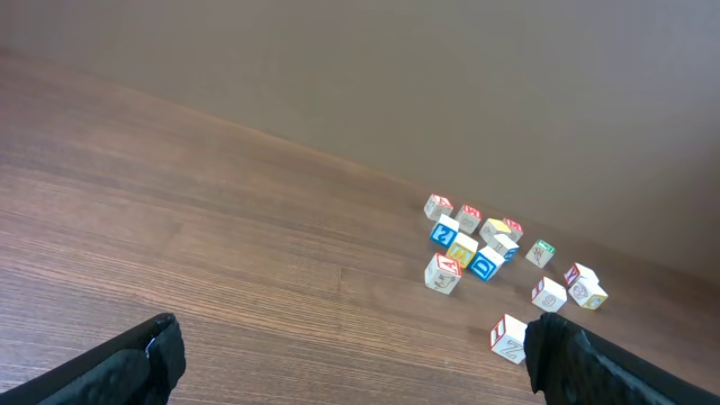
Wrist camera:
[INFO] the pale bird cube at x=443, y=273 along-axis offset from the fingertips: 26.6 cm.
[INFO] the pale bird cube at x=443, y=273 left or right of hand: Right.
